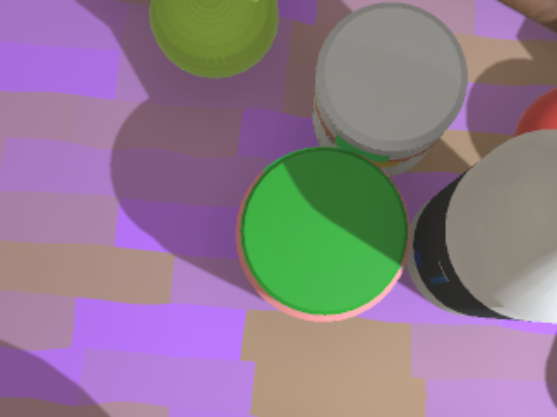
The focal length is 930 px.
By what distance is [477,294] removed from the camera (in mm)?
378

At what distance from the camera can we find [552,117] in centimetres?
48.8

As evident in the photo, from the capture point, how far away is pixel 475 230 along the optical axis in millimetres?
347

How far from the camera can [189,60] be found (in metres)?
0.507
